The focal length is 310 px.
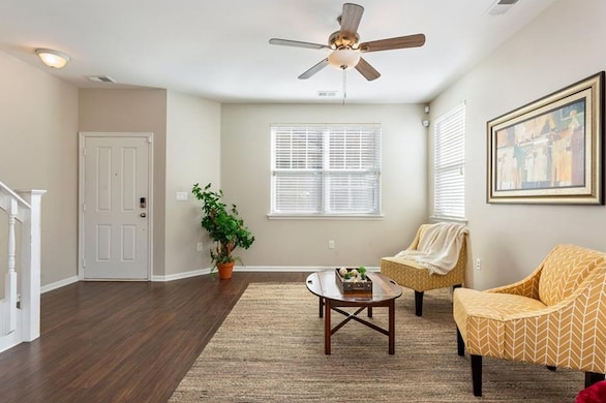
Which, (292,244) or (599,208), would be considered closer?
(599,208)

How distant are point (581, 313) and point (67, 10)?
13.7 feet

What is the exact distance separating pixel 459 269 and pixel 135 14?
394 centimetres

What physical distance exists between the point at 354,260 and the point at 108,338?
3471 millimetres

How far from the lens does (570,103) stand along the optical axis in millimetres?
2274

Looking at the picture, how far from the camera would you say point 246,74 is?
3.81 metres

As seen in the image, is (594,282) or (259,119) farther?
(259,119)

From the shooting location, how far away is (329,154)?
509cm

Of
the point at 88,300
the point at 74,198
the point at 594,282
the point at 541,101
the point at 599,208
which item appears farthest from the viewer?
the point at 74,198

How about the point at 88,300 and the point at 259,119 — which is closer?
the point at 88,300

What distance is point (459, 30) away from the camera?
9.24 ft

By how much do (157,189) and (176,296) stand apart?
5.13 ft

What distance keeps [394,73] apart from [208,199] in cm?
305

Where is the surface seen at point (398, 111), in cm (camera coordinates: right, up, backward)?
(155, 147, -505)

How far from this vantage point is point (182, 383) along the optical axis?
6.56ft

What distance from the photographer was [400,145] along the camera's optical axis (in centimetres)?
504

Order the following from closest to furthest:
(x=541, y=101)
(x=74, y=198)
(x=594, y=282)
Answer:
1. (x=594, y=282)
2. (x=541, y=101)
3. (x=74, y=198)

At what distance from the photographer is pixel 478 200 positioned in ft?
11.8

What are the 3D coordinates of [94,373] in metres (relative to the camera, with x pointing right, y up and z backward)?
(-1.40, -1.16, -2.11)

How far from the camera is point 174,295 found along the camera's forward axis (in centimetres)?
382

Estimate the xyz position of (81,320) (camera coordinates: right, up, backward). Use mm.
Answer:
(-2136, -1147, -3003)

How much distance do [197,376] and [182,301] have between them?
166cm

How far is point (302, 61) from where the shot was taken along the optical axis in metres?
3.42
